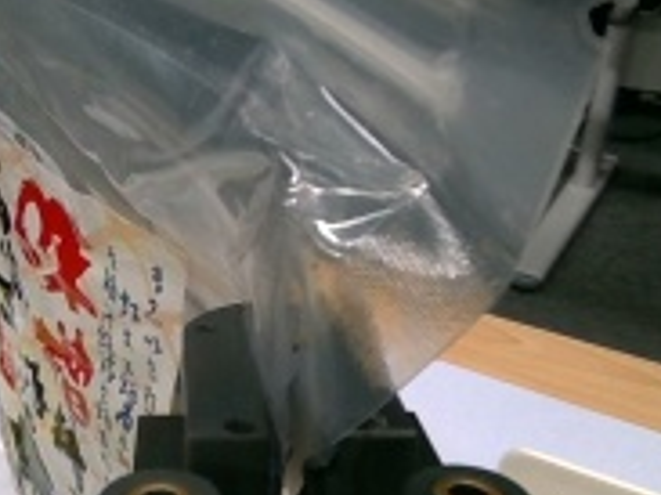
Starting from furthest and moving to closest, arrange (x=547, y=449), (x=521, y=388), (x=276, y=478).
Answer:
(x=521, y=388), (x=547, y=449), (x=276, y=478)

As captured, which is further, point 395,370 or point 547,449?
point 547,449

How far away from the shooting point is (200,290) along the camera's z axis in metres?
0.093

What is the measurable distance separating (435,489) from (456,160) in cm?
3.1

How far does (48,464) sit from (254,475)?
0.117 m

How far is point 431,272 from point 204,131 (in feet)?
0.101

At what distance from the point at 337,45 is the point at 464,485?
4.6cm

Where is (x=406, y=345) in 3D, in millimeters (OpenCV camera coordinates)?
(7, 10, 80)

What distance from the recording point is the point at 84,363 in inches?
5.19

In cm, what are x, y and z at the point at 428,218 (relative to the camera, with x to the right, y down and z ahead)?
(0.9, -0.3, 7.9)

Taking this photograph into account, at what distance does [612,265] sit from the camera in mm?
1654

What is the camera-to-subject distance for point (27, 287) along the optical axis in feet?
0.502

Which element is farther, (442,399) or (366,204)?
(442,399)

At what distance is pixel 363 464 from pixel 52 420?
104 millimetres

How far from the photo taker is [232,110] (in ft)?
0.289

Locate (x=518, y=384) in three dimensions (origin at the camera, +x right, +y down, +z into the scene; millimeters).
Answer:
(111, 84, 491)

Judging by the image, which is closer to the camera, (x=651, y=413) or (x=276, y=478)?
(x=276, y=478)

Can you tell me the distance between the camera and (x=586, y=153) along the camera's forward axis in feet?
5.844

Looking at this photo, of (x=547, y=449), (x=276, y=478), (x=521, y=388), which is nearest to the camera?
(x=276, y=478)

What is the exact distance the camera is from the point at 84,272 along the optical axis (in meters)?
0.117

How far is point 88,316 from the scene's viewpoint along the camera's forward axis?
12.1 centimetres

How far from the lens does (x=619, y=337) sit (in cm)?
148.9
